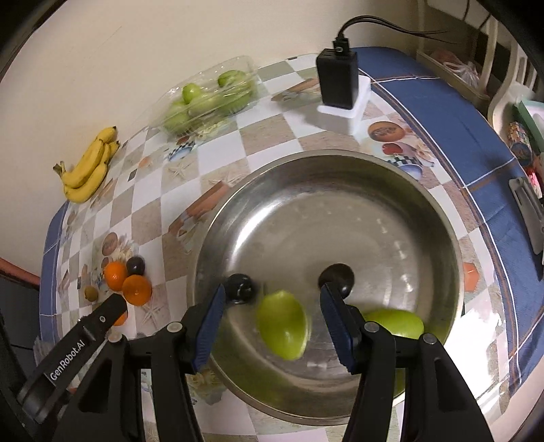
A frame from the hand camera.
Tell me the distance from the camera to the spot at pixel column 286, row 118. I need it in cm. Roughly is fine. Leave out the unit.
25
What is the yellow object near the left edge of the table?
A bunch of bananas
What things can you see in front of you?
I can see a large metal bowl, green, orange and dark fruit, bananas, a clear container, a black box-shaped device with a cable, and a patterned tablecloth.
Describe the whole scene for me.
A table covered with a patterned, blue-edged cloth holds a big metal bowl with a few pieces of green and dark fruit in it. More fruit sits on the cloth to the left, and a clear container of green fruit is near the back. A black device on a white base stands behind the bowl, and black gripper fingers reach in from the bottom of the view.
